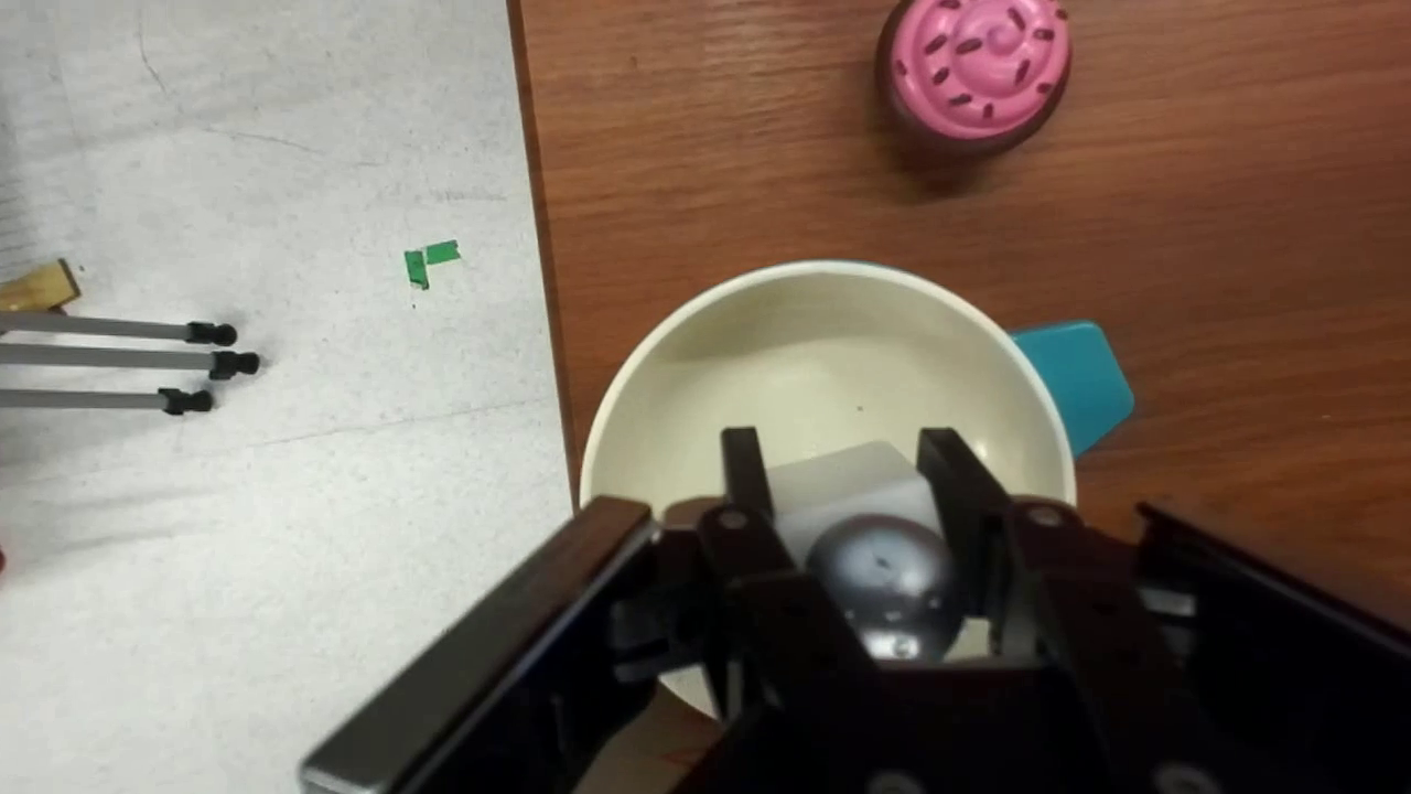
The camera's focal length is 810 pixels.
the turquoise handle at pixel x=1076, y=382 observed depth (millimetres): 198
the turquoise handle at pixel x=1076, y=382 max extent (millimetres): 30
